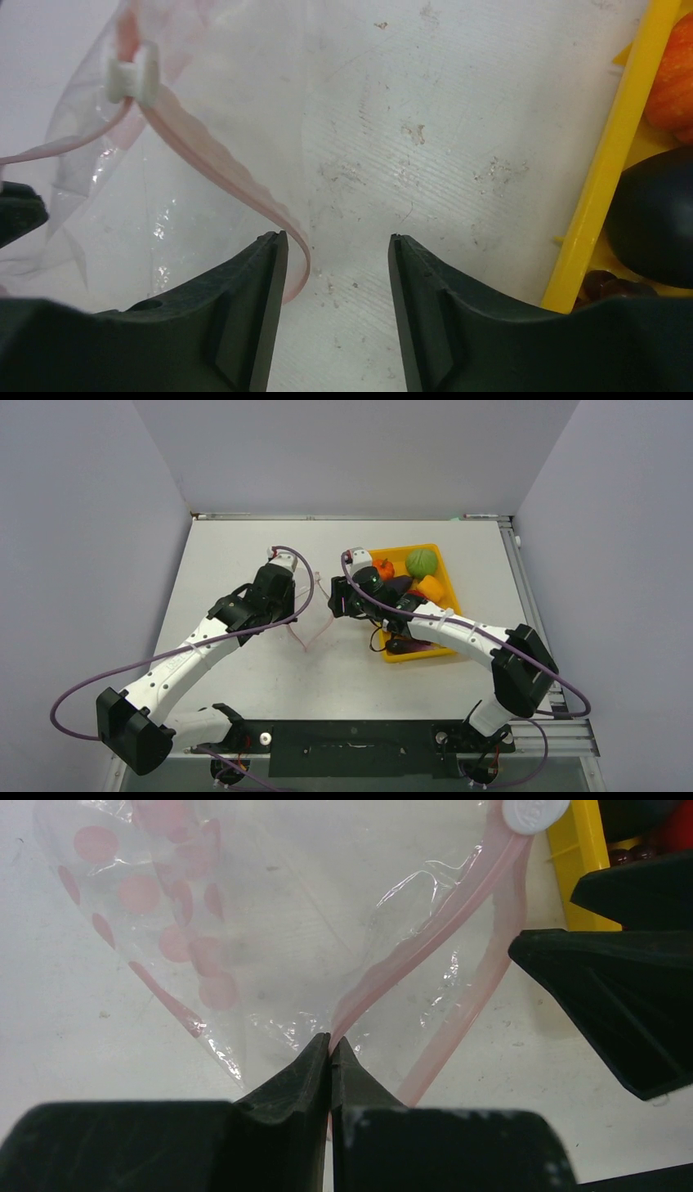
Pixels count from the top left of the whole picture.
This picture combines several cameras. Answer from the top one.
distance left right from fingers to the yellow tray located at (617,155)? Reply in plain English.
My estimate is 5.8 inches to the right.

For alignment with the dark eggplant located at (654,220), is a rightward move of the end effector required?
Yes.

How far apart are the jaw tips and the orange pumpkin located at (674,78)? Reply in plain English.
About 8.2 inches straight-line.

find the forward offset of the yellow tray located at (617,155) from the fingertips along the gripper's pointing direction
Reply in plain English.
About 2.1 inches.

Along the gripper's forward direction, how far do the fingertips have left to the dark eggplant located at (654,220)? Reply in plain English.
Estimated 0.8 inches.

